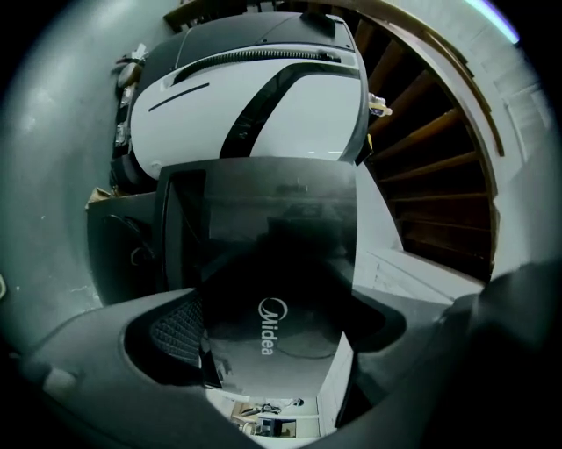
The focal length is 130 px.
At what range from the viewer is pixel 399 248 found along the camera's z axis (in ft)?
5.126

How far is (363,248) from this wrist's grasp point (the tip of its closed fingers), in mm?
1981

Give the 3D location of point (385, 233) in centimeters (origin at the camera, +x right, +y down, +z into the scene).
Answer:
(149.9, 14.7, 157.6)

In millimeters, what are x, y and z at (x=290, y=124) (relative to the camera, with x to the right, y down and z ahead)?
(31, -256, 298)

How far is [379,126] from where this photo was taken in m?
0.960

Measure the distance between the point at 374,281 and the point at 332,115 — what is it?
318.0 centimetres

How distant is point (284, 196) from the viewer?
0.079 metres

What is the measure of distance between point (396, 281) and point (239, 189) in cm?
277.7

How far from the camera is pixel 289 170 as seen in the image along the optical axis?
0.262 ft

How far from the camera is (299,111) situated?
0.274 m

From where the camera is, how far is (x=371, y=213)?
1.551 m

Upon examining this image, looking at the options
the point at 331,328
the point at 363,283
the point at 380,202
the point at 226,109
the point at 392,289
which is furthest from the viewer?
the point at 363,283

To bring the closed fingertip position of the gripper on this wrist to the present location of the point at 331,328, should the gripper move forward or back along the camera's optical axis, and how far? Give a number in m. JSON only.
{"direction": "back", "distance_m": 0.036}

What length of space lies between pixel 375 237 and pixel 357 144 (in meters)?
1.724

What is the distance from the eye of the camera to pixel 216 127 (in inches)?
11.31

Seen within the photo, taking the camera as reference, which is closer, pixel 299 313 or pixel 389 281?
pixel 299 313

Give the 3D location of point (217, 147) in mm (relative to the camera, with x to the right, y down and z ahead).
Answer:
(-175, -217, 331)

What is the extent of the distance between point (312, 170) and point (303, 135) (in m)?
0.319

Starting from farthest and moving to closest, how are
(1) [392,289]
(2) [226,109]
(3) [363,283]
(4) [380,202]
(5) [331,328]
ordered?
(3) [363,283] > (1) [392,289] > (4) [380,202] > (2) [226,109] > (5) [331,328]

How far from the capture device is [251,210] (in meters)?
0.079

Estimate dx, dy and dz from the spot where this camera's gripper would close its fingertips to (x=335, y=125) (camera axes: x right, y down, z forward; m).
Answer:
(0.147, -0.317, 0.185)

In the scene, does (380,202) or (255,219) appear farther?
(380,202)

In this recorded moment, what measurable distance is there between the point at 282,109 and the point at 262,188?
325mm

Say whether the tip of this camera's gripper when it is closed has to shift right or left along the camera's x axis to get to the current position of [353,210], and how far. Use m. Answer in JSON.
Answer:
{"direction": "right", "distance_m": 0.038}

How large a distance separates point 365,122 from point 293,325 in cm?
50.9

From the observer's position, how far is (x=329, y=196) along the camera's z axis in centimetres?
7.7

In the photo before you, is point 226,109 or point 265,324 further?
point 226,109
